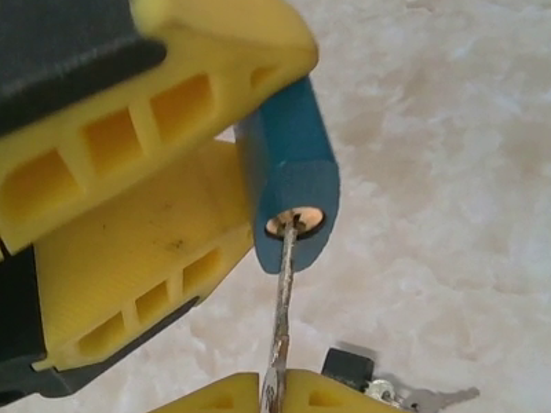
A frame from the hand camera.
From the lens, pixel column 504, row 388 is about 29 centimetres away.
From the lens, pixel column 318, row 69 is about 51 centimetres away.
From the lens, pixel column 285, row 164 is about 9 centimetres away.
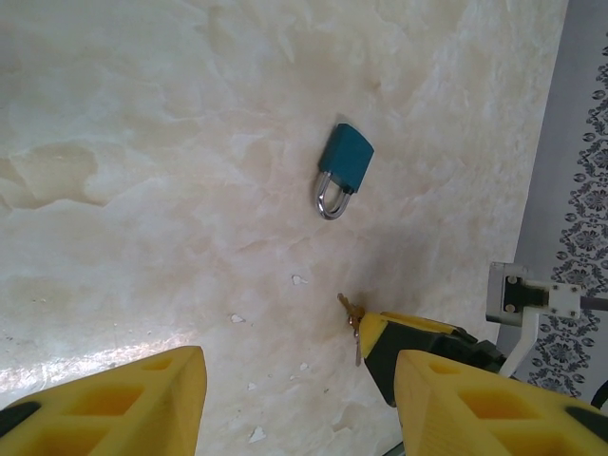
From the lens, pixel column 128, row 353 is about 19 centimetres away.
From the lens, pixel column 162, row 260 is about 19 centimetres away.
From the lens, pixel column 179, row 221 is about 20 centimetres away.
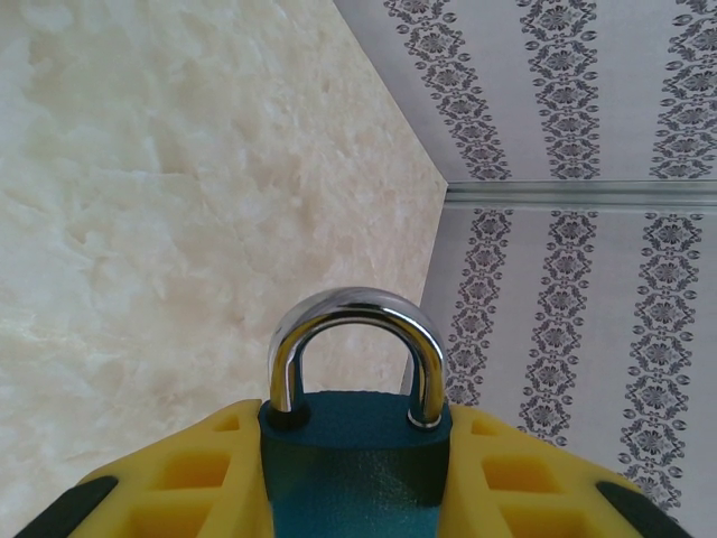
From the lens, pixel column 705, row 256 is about 62 centimetres away.
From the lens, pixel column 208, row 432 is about 8 centimetres away.
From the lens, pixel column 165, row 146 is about 31 centimetres away.
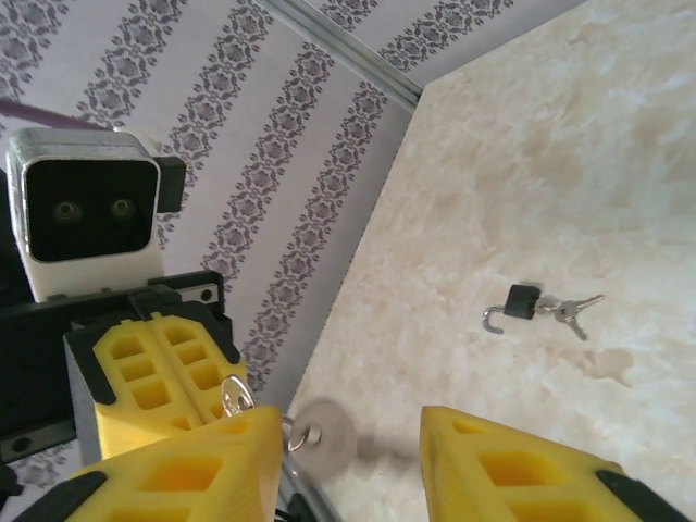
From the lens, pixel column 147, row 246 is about 17 centimetres away.
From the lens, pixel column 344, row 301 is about 76 centimetres away.
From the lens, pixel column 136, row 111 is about 70 centimetres away.
